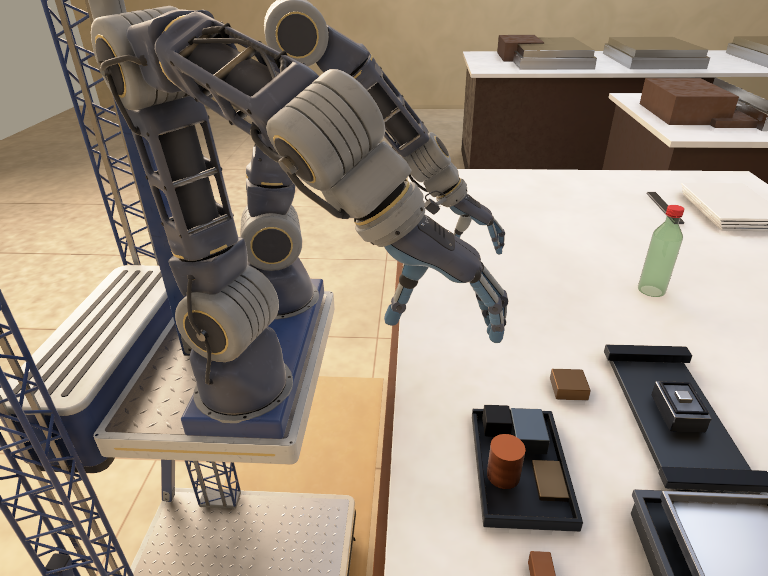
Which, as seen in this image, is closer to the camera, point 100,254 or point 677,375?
point 677,375

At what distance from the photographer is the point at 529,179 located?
195.0 cm

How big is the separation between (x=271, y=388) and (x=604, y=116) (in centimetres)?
395.2

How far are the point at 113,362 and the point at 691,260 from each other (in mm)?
1400

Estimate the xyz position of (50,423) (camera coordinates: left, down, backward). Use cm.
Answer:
(50.5, 20.5, -81.4)

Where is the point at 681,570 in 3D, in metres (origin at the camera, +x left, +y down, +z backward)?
(-0.380, 0.361, -0.686)

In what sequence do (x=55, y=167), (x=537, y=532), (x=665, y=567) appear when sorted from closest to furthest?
(x=665, y=567) → (x=537, y=532) → (x=55, y=167)

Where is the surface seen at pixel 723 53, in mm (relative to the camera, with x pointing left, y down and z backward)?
(-2819, -1947, -4464)

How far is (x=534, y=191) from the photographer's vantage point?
1.854m

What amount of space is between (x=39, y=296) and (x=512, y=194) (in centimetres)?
273.1

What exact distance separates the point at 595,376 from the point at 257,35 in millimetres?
6281

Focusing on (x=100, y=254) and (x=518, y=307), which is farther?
(x=100, y=254)

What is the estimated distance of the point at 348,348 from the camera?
103.73 inches

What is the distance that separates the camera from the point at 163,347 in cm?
105.1

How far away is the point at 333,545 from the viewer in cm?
157.4

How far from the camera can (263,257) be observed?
3.302 ft

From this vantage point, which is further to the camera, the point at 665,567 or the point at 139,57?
the point at 665,567

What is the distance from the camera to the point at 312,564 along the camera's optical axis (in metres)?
1.526

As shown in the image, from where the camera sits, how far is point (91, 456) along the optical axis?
0.893m

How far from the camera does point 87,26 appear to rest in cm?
625.3

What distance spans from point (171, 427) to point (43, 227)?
12.105 ft

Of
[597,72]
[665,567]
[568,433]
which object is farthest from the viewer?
[597,72]

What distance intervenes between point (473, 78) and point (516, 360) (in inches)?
139.19
